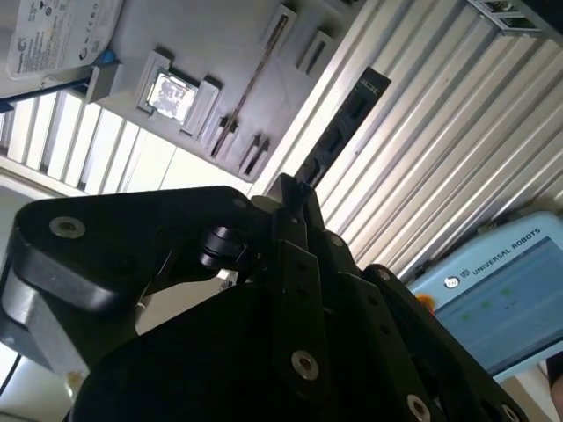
From where this photo was taken, how far away is point x=405, y=141?
Roughly 34.7 cm.
Range to point x=284, y=273?
It's 8.5 cm away.
From this vantage point, how far off is point x=124, y=328?
6.8 cm, roughly.
Of point x=302, y=38 and point x=127, y=134, which one is farther from the camera?
It would be point x=127, y=134.
camera to point x=358, y=71 distance pls
Somewhere near 31.4 cm.
